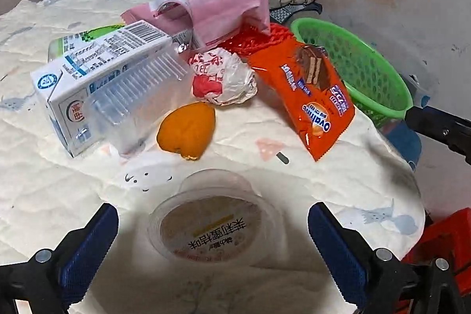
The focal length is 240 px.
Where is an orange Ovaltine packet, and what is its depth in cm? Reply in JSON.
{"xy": [310, 90], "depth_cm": 20.8}
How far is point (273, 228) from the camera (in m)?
0.154
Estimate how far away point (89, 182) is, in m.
0.156
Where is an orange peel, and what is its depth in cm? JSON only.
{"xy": [186, 130], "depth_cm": 17.5}
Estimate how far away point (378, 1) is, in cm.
72.1
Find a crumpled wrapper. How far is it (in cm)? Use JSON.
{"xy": [225, 74], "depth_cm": 18.7}
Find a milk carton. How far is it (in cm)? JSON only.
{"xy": [85, 74], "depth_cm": 13.7}
